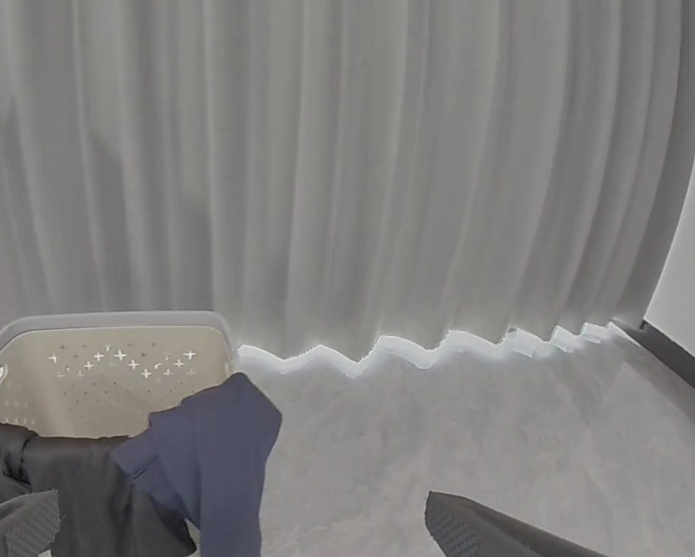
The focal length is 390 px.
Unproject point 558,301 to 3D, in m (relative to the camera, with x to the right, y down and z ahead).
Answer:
(0.713, 0.067, 1.304)

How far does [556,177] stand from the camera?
1125 mm

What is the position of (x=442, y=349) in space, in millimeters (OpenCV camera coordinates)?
(312, 225, 1286)

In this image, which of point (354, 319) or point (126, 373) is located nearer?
point (126, 373)

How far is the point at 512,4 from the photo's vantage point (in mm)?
898

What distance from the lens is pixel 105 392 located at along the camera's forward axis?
59.5 cm

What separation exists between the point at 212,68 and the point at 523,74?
2.642 ft

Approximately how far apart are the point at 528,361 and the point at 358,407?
648mm

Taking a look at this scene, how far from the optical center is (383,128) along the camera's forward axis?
892mm

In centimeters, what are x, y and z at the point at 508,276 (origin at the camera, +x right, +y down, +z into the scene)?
(49.0, -1.0, 120.4)

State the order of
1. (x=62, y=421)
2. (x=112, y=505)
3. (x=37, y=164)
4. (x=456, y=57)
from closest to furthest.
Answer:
1. (x=112, y=505)
2. (x=62, y=421)
3. (x=37, y=164)
4. (x=456, y=57)

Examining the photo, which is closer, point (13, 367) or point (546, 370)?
point (13, 367)

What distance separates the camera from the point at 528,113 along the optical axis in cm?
103.3

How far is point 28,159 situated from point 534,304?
1500mm

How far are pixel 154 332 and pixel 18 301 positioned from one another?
0.595m

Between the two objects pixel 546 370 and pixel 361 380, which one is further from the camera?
pixel 546 370

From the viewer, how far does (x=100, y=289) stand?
0.897 meters

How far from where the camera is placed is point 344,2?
2.511 feet

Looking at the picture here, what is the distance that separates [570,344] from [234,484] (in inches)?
55.88

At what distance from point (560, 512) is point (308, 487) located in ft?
1.798

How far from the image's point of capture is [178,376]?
0.626 meters

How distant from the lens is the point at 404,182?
0.950 metres

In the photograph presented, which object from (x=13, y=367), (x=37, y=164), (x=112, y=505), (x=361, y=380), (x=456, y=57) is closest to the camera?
(x=112, y=505)
